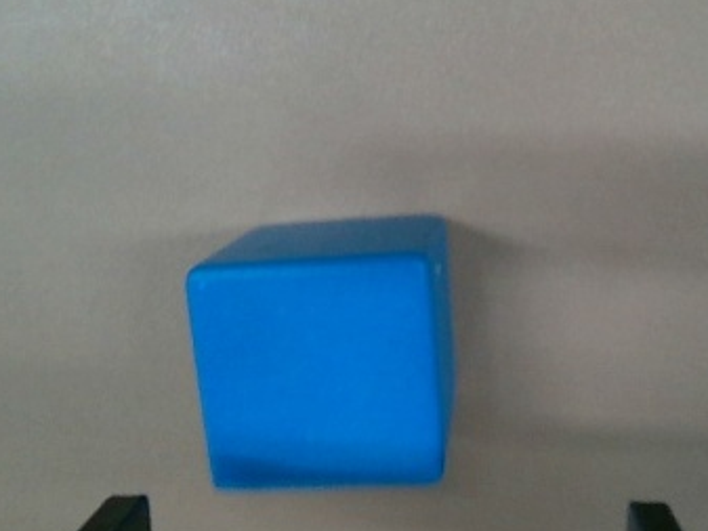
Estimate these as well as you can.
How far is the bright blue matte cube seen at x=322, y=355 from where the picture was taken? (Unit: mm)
around 164 millimeters
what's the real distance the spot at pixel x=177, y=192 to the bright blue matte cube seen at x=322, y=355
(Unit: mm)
around 74 millimeters
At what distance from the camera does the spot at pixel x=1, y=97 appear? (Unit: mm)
around 217 millimeters
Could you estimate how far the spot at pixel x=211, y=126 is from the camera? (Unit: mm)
around 210 millimeters
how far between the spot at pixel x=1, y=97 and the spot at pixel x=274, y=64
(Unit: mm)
around 72 millimeters
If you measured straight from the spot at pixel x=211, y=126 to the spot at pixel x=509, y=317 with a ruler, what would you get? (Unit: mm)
around 90 millimeters
